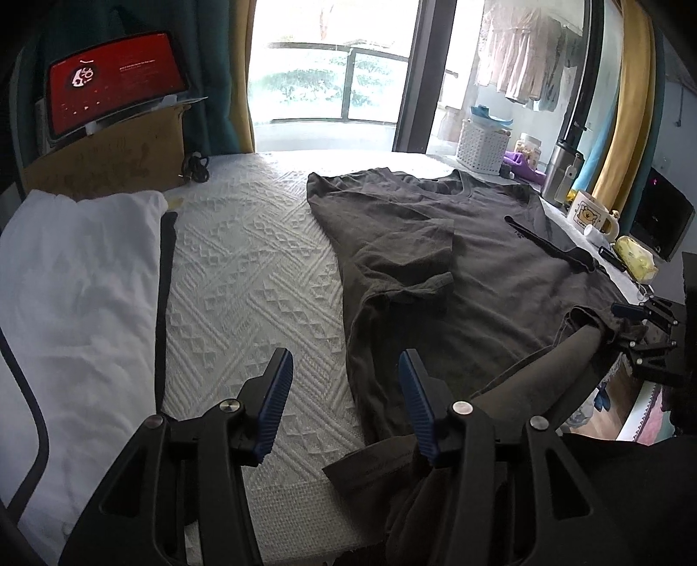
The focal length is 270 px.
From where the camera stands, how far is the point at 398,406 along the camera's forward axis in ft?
0.518

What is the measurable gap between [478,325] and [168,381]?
0.249m

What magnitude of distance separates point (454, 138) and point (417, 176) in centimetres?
204.0

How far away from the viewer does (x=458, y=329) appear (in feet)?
0.682

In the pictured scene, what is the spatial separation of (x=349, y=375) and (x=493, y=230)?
1.009 feet

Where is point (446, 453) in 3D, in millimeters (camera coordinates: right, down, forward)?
(28, 46, 61)

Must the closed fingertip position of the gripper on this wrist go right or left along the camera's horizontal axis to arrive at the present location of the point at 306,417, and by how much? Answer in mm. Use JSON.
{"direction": "left", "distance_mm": 25}

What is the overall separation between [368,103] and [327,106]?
1.081ft

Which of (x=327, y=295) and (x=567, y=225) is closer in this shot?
(x=327, y=295)

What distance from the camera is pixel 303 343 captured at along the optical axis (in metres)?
0.189

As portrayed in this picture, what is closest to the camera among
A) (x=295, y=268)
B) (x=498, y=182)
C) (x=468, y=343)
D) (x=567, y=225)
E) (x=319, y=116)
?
(x=468, y=343)

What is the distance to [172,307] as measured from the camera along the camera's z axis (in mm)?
188

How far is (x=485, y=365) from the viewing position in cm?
18.6

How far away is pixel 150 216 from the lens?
214 mm

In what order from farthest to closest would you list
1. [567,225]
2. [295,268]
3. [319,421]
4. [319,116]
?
1. [319,116]
2. [567,225]
3. [295,268]
4. [319,421]

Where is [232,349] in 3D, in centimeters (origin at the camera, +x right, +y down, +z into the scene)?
(-8.0, 4.3, 17.5)

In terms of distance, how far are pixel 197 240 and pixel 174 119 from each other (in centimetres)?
20.4

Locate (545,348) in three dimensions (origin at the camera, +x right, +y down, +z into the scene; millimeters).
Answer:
(191, 57, 201)

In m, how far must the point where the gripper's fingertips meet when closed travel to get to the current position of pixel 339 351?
0.059

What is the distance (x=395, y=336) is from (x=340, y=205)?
0.190 meters

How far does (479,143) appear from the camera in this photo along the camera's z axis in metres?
0.495

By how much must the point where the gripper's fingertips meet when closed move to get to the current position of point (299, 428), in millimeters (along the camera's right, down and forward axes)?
(-28, 50, 15)

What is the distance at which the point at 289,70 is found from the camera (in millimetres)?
1364

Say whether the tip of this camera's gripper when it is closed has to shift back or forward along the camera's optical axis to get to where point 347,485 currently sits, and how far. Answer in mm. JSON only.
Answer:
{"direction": "back", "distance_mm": 20}

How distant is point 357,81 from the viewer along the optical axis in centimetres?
156.7

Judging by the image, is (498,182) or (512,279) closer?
(512,279)

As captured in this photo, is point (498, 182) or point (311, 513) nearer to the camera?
point (311, 513)
